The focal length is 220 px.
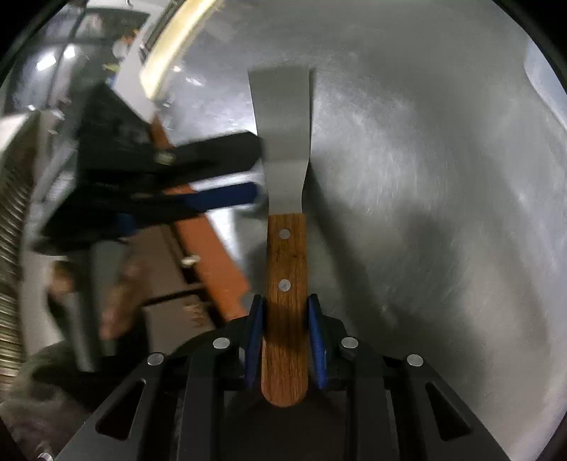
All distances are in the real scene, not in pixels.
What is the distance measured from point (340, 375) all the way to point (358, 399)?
13 millimetres

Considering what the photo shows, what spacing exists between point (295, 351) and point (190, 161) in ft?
0.346

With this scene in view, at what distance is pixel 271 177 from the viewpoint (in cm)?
13.3

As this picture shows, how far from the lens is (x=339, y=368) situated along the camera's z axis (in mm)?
65

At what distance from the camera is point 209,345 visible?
7.3 cm

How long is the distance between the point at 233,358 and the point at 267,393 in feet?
0.144

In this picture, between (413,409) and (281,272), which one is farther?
(281,272)

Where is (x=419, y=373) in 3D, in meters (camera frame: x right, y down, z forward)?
(0.048, 0.044, 0.056)

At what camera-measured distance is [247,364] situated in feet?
0.227

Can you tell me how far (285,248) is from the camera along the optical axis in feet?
0.373

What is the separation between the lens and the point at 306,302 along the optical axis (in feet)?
0.347

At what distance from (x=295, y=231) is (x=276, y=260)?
0.059 ft

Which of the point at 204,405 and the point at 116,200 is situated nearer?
the point at 204,405

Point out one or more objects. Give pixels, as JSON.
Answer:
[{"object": "spatula", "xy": [284, 199]}, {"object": "brushed metal counter", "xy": [425, 177]}]

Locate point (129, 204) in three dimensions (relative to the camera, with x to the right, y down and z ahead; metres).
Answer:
(-0.080, -0.022, 0.093)

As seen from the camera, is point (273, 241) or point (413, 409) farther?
point (273, 241)

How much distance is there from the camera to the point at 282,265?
0.365 feet

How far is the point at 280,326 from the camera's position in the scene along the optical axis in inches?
4.03
